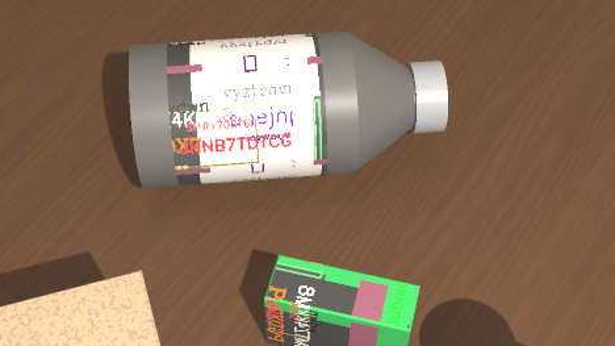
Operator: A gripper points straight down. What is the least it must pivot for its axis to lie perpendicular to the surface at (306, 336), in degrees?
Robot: 90
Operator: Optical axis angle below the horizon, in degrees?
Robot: 53
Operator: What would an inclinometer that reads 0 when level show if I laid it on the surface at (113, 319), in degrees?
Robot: 0
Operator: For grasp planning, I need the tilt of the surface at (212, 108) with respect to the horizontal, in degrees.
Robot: 38
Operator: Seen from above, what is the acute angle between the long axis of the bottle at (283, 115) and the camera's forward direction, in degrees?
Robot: 84
